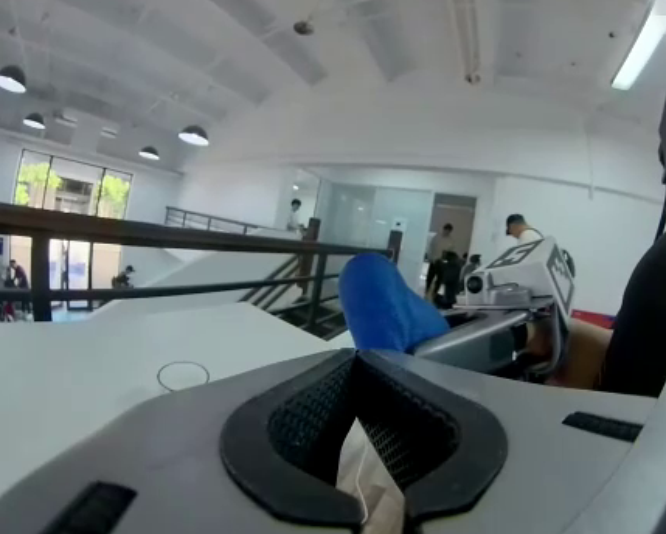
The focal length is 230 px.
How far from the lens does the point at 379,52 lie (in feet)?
7.557

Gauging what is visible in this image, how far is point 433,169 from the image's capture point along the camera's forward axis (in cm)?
273.0

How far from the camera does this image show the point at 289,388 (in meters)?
0.079

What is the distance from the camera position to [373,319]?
0.143 m

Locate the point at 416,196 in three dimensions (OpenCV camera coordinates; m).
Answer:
(1.747, -1.456, 4.547)

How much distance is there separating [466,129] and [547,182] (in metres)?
1.196

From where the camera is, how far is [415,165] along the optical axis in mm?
2763

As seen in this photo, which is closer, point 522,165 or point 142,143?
point 522,165

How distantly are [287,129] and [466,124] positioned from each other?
2.993 m

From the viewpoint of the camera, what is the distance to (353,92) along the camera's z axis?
3.129m

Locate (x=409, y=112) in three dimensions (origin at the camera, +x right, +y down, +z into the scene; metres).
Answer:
(1.042, -2.130, 2.722)

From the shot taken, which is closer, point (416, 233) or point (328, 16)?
point (328, 16)

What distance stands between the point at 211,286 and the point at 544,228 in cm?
316.6

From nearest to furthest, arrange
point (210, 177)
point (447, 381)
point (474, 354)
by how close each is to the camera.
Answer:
point (447, 381) < point (474, 354) < point (210, 177)

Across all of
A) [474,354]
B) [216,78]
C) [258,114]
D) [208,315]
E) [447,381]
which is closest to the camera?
[447,381]

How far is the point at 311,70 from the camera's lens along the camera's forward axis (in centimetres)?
312.9

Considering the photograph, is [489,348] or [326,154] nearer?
[489,348]

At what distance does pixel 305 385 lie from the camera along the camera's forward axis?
82 mm

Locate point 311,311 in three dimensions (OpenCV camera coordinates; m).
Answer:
(-0.157, 0.321, 1.703)

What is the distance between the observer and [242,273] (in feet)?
9.196

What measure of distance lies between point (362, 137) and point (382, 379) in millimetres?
3602

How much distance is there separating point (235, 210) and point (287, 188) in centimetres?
125.7

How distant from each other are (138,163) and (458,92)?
7.245 m
